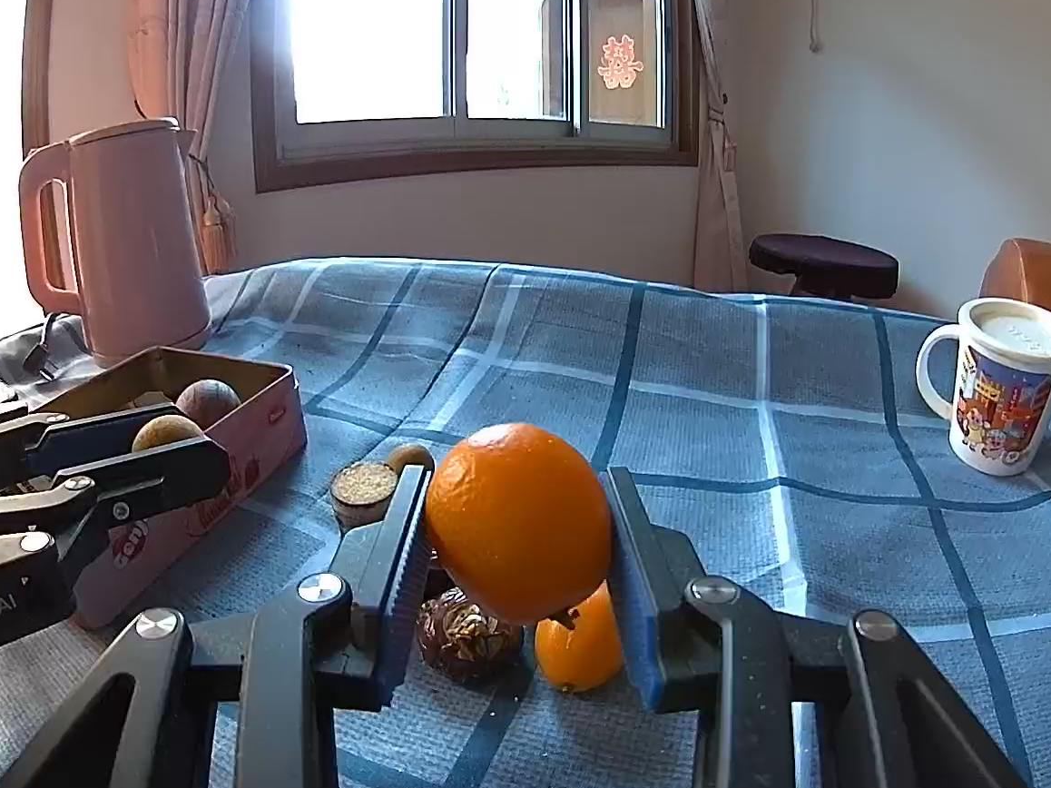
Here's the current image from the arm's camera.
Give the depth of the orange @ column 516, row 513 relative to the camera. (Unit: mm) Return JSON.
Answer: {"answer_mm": 93}
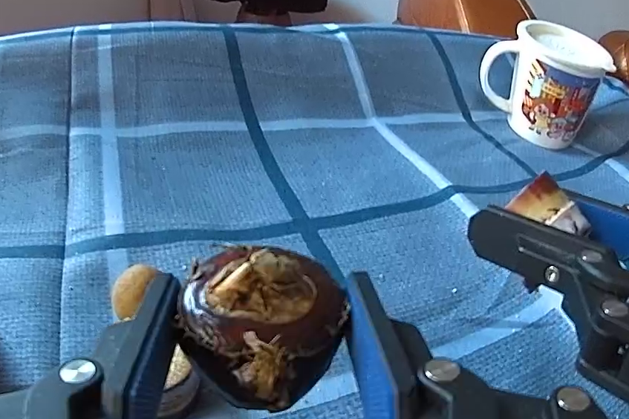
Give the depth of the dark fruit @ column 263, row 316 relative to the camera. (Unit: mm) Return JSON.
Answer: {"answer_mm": 98}
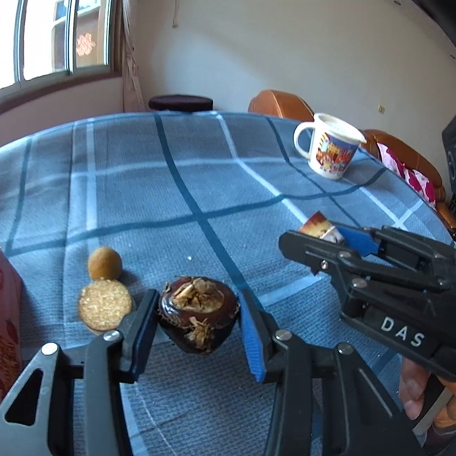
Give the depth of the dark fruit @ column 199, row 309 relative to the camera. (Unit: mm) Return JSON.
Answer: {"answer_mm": 99}
